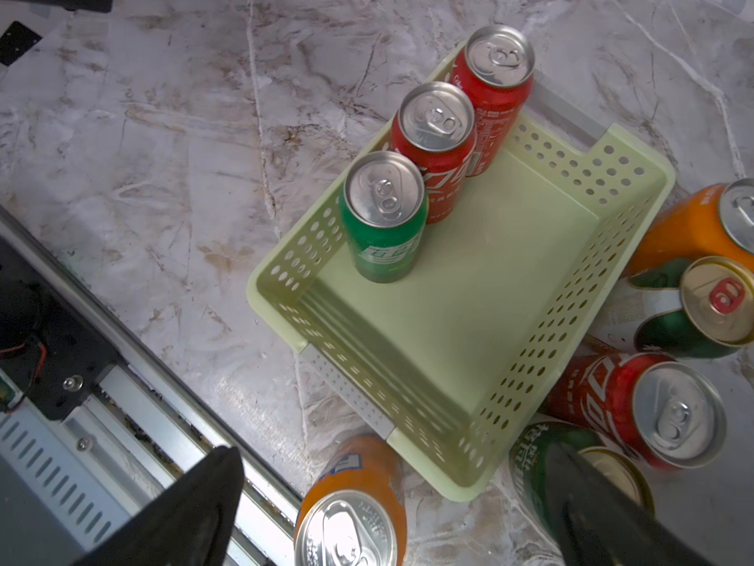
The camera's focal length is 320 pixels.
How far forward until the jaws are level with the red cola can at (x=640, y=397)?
~8.0 cm
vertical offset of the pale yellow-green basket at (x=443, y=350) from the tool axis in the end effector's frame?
down by 10.5 cm
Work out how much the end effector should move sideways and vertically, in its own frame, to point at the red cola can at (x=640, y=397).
right by 14.6 cm; down by 5.7 cm
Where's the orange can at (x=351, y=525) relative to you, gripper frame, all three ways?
left by 2.4 cm; down by 9.9 cm; forward by 3.6 cm
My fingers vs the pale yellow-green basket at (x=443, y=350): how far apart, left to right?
right by 4.5 cm
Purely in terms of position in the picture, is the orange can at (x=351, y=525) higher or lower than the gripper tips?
lower
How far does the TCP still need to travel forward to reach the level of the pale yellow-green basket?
~18.2 cm
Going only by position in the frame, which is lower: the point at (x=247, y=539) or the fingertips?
the point at (x=247, y=539)
